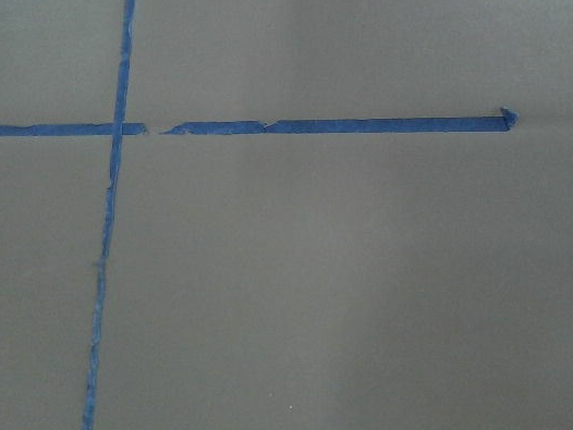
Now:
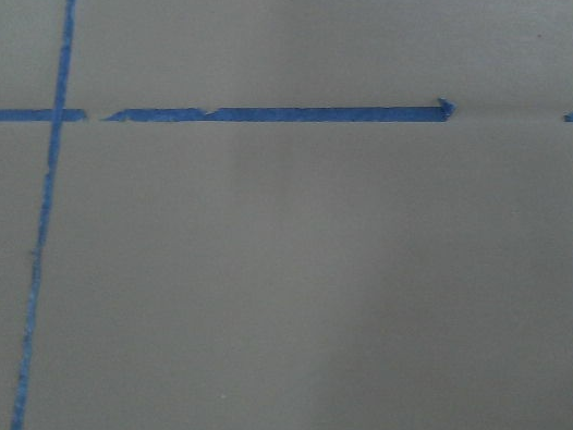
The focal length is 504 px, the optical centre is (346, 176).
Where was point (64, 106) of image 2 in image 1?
[124, 120]
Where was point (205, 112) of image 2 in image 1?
[263, 125]
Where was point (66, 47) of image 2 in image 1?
[125, 63]
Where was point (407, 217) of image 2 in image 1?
[472, 227]
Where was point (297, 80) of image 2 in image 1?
[356, 91]
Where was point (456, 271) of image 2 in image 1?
[524, 281]
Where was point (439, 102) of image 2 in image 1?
[501, 112]
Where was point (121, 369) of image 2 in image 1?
[186, 379]
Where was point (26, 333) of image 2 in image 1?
[92, 344]
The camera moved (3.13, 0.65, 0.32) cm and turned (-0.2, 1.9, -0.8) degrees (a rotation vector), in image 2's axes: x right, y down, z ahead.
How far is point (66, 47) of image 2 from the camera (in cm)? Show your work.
Same point in image 1: (125, 63)
Lens distortion: small
Corrected for the turn = (125, 63) rotated by (0.2, -1.9, 0.8) degrees = (106, 56)
Parallax in x = 106 − 66 = 40 px
Pixels from centre = 106 − 346 = -240 px
Depth = (focal length × move right − pixels from centre × move ahead) ÷ parallax = (504 × 3.13 − (-240) × 0.32) ÷ 40 = (1577.52 − (-76.8)) ÷ 40 = 1654.32 ÷ 40 = 41.4 cm
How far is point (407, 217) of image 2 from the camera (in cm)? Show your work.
Same point in image 1: (472, 227)
Lens distortion: small
Corrected for the turn = (472, 227) rotated by (0.2, -1.9, 0.8) degrees = (454, 226)
Parallax in x = 454 − 407 = 47 px
Pixels from centre = 454 − 346 = 108 px
Depth = (focal length × move right − pixels from centre × move ahead) ÷ parallax = (504 × 3.13 − 108 × 0.32) ÷ 47 = (1577.52 − 34.56) ÷ 47 = 1542.96 ÷ 47 = 32.8 cm
